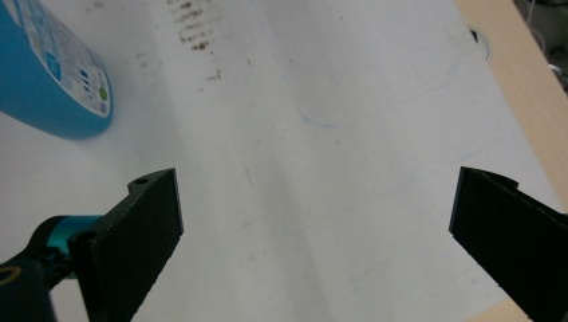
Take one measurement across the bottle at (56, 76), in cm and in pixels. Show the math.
Real size: about 8.0 cm
Edges: (56, 19), (56, 134)
Size in pixels = 134 - 19 = 115 px
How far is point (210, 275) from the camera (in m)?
0.24
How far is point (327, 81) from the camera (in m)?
0.28
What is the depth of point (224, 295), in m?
0.23
